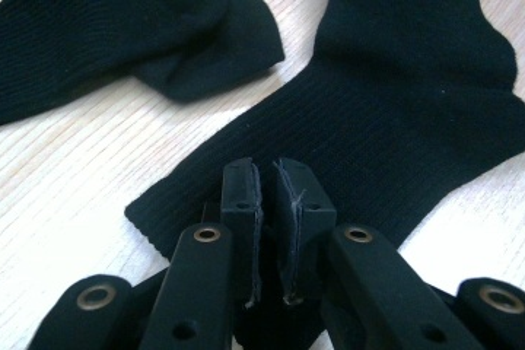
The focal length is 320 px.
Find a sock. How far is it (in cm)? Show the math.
Pixel: (401, 115)
Opposite edges: (285, 87), (401, 240)
Apparent span = sqrt((401 - 285)^2 + (240 - 87)^2) = 192 px
Actual span: about 6.8 cm
Distance = focal length * actual span / apparent span = 320 * 6.8 / 192 = 11.3 cm
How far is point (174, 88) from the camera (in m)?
0.133
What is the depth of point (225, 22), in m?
0.137
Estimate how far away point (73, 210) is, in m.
0.118
